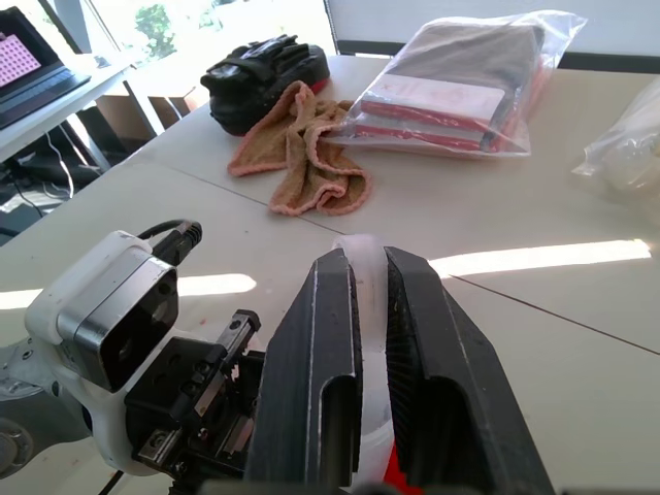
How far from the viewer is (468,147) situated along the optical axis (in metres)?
0.449

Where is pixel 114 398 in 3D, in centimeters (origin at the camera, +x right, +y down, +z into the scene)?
(-8.7, 6.3, 16.8)

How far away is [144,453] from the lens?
15.7 cm

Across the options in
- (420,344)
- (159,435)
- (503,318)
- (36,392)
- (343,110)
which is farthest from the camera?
(343,110)

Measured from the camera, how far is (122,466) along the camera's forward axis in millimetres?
177

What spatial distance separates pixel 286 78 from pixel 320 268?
631 millimetres

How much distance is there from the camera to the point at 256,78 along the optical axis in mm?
624

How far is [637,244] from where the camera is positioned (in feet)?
1.147

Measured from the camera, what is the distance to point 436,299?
2.94 inches

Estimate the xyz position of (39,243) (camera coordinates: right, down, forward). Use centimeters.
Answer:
(-43.0, -0.4, 60.7)

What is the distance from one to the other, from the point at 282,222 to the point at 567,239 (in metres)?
0.306

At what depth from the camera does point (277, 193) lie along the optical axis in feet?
1.692

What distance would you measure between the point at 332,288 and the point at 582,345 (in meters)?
0.303

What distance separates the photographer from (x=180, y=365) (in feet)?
0.572

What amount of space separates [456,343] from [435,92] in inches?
19.15

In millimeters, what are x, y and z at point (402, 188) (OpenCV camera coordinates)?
(94, -70, 489)

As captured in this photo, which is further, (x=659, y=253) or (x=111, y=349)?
(x=659, y=253)

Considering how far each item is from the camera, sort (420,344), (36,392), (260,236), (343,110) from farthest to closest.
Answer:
(343,110) → (260,236) → (36,392) → (420,344)

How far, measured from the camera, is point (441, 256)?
39.9cm

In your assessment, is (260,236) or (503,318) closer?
(503,318)

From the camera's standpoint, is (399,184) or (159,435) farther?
(399,184)

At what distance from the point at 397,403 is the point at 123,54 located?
1686 mm

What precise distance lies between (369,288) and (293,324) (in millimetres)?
26
